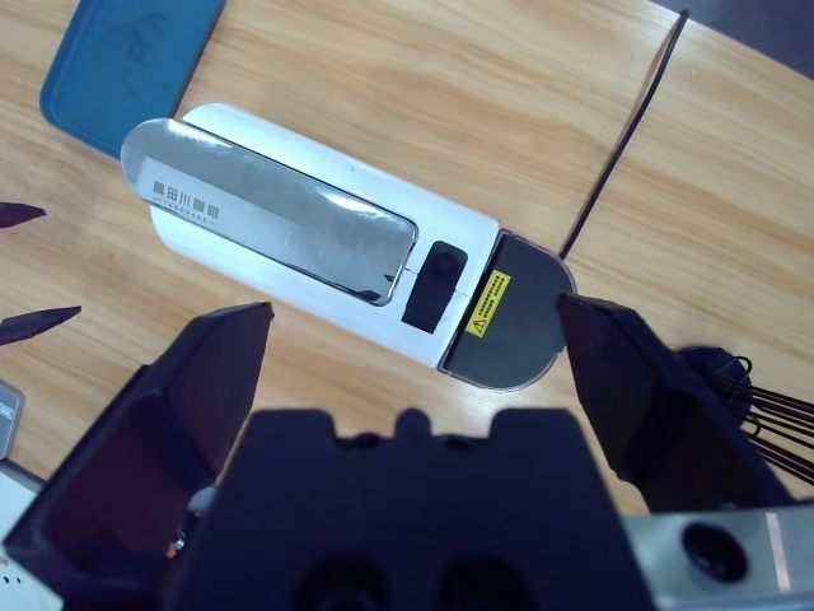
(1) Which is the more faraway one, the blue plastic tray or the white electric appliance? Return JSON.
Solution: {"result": "blue plastic tray"}
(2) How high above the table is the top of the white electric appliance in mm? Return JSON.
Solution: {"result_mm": 222}
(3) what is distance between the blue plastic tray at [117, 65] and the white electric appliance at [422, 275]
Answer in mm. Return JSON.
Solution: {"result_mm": 496}
